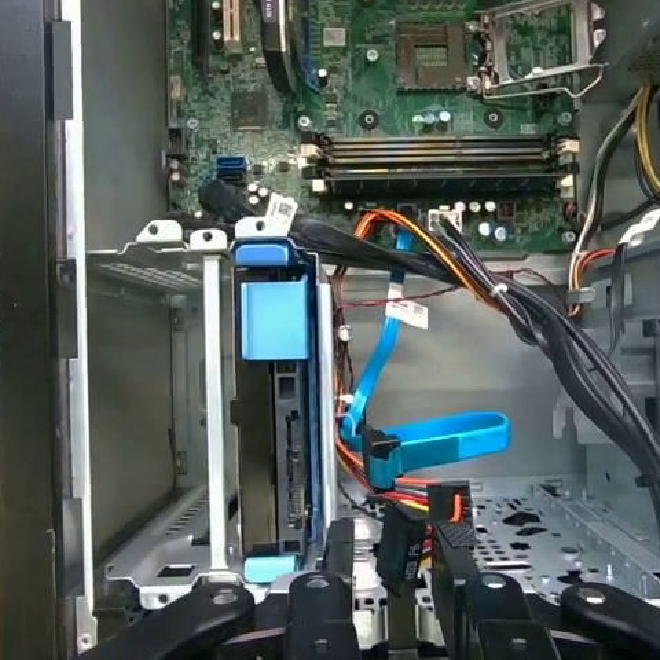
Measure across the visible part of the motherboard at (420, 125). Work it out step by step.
Real size ≈ 24.3 cm
Opposite edges: (170, 123), (575, 127)
Size in pixels = √((575 − 170)² + (127 − 123)²) = 405 px
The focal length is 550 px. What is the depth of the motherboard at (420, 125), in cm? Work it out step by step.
Depth = focal length × real size / size in pixels = 550 × 24.3 / 405 = 33.0 cm
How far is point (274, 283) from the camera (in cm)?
18.3
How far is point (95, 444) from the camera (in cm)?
21.9
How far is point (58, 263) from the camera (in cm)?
17.0
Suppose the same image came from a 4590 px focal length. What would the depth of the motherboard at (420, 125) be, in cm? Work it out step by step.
Depth = focal length × real size / size in pixels = 4590 × 24.3 / 405 = 275.4 cm
